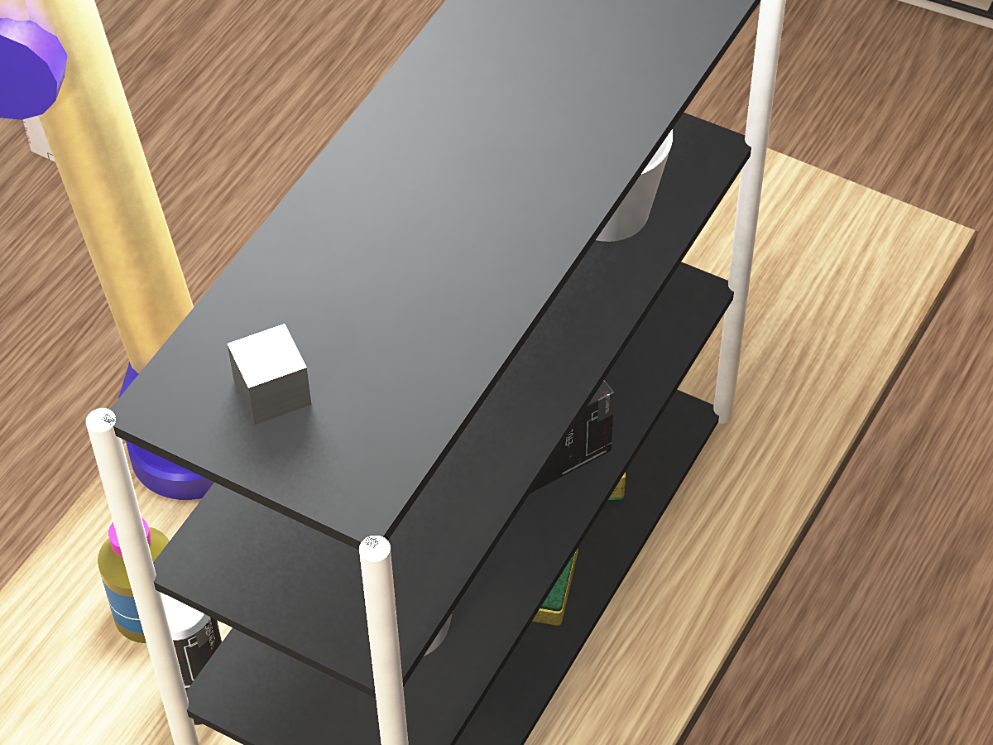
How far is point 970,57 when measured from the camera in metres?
3.367

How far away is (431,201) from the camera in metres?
1.276

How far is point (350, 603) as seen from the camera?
1.293 meters

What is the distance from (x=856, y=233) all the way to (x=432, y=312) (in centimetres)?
78.1

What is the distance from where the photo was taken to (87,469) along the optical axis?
2.899 meters

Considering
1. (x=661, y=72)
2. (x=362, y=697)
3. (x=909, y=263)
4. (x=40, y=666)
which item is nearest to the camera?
(x=661, y=72)

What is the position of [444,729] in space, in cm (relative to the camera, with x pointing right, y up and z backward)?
(-3.4, -23.8, -142.0)

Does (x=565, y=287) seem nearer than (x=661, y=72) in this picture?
No

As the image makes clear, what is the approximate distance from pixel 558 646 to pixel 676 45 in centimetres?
51.3

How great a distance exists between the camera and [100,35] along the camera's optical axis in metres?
1.400

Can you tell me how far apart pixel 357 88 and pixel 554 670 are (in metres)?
1.856

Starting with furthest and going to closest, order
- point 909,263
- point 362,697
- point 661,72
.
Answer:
point 909,263 → point 362,697 → point 661,72

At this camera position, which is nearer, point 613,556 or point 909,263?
point 613,556

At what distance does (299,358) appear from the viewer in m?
1.161

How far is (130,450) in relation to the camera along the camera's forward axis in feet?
5.686

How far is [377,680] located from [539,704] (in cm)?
41.0

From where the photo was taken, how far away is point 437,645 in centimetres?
145.5

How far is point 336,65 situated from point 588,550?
71.56 inches

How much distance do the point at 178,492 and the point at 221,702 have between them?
12.89 inches

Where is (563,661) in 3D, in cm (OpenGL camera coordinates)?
(5.2, -22.2, -163.5)

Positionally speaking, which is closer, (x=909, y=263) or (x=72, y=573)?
(x=72, y=573)

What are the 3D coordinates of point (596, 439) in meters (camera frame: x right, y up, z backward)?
(0.072, -0.049, -1.534)

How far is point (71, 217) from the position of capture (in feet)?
10.437
